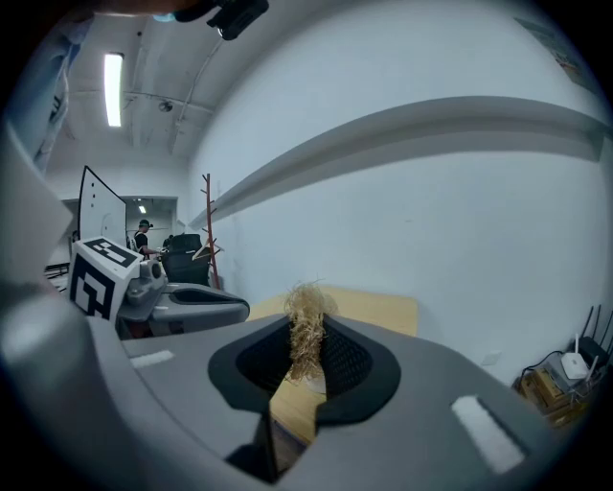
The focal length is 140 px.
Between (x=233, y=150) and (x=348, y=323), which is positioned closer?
(x=348, y=323)

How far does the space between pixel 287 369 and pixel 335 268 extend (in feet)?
2.269

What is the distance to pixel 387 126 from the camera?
1.539 feet

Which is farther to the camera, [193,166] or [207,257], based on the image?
[193,166]

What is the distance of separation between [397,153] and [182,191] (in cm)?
410.8

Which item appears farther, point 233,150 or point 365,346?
point 233,150

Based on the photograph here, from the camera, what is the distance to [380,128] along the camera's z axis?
493mm

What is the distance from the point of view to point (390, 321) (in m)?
0.405

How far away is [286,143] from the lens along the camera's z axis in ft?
2.238

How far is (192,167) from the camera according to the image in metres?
2.316

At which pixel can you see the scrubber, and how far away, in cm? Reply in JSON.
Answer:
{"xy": [307, 330], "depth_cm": 9.5}

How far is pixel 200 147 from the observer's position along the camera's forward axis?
187.2 centimetres

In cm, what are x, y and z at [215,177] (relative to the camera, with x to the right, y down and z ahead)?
(-100.1, -70.8, 134.4)

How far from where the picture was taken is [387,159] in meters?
0.537

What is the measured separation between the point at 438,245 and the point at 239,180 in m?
1.276

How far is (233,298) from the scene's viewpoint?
153 mm

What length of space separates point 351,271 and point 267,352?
2.254ft

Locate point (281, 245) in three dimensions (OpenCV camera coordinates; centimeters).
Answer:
(-18.8, 2.2, 100.6)
